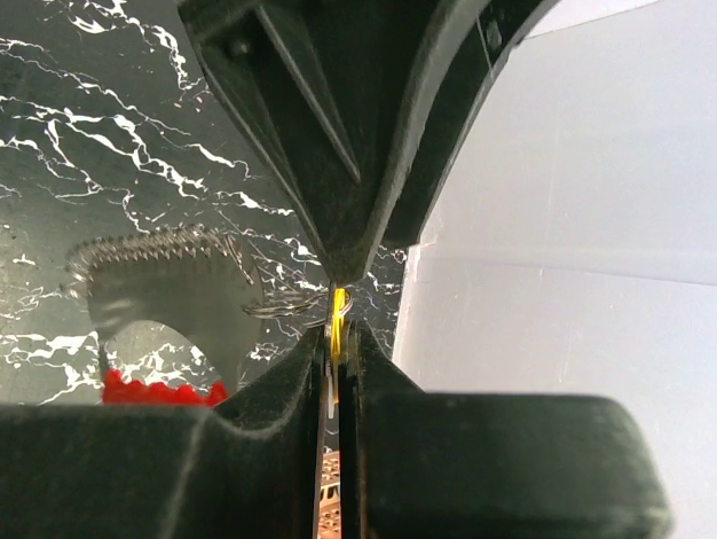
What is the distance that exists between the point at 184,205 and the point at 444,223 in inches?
19.11

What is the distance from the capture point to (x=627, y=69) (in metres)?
0.687

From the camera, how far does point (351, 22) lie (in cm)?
10.8

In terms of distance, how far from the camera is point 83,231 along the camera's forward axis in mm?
424

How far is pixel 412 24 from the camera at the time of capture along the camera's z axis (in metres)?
0.102

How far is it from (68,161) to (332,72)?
399mm

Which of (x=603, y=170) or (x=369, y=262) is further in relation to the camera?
(x=603, y=170)

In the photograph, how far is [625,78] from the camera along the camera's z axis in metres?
0.686

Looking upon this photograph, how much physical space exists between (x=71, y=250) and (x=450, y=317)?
1.895 ft

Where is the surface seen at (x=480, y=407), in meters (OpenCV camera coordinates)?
(0.010, 0.011, 0.035)

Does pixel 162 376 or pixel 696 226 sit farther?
pixel 696 226

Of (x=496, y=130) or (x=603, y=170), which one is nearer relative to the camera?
(x=603, y=170)

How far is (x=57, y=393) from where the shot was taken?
41.5cm

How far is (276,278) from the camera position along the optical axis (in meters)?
0.603

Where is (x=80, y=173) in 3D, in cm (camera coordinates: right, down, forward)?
(-26.0, -9.0, 42.1)

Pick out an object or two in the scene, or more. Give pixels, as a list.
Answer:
- yellow-orange key (338, 310)
- red key (155, 392)
- pale ridged keyring (166, 281)

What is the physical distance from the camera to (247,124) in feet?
0.399

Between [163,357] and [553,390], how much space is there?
544 mm
